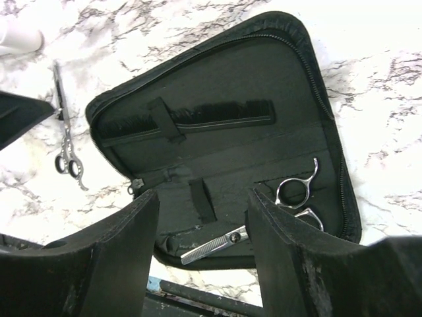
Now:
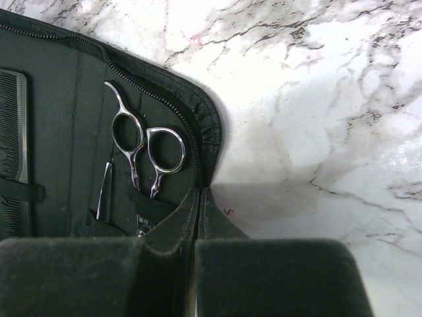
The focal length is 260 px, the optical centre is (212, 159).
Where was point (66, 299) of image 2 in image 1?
on the gripper
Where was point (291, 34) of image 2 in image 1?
[345, 98]
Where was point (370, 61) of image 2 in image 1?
[387, 124]
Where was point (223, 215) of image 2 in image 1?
on the gripper
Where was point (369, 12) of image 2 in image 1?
[391, 99]
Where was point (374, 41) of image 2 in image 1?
[391, 114]
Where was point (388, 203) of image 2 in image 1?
[383, 205]
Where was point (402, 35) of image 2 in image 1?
[406, 114]
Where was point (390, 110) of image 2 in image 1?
[393, 152]
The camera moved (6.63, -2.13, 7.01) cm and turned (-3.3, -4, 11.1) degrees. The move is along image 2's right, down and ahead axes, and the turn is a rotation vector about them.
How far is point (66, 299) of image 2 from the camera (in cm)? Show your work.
In image 1: it moves with the camera, so can't triangulate
Estimated depth ≈ 2.9 cm
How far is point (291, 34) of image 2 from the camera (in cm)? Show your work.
In image 1: (345, 98)
Lens distortion: small
With the camera's turn undone = (345, 98) rotated by (3.3, 4, -11.1) degrees = (355, 51)
Parallax in x = 355 − 291 = 64 px
Pixels from centre = 355 − 212 = 143 px
Depth = (focal length × move right − pixels from centre × move ahead) ÷ parallax = (260 × 6.63 − 143 × 7.01) ÷ 64 = (1723.8 − 1002.43) ÷ 64 = 721.37 ÷ 64 = 11.3 cm
